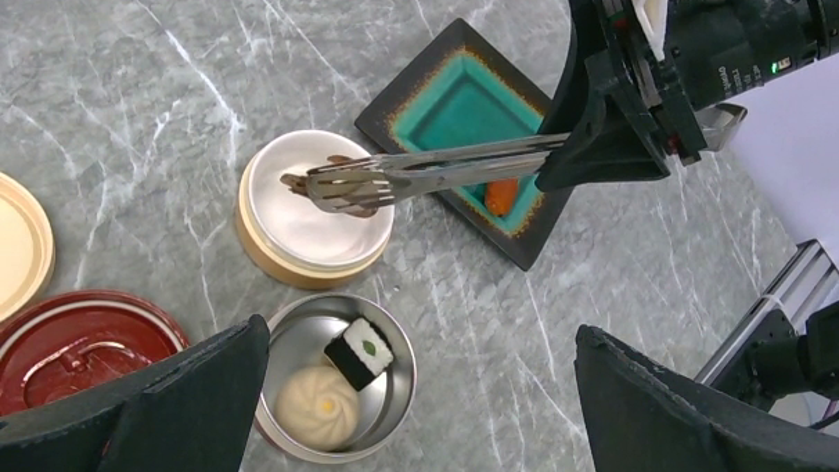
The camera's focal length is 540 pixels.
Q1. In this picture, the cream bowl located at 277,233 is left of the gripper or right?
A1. Relative to the gripper, the cream bowl located at 277,233 is on the left.

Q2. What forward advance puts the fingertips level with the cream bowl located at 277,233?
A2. In the gripper's forward direction, the gap from the tips to the cream bowl located at 277,233 measures 0.195 metres.

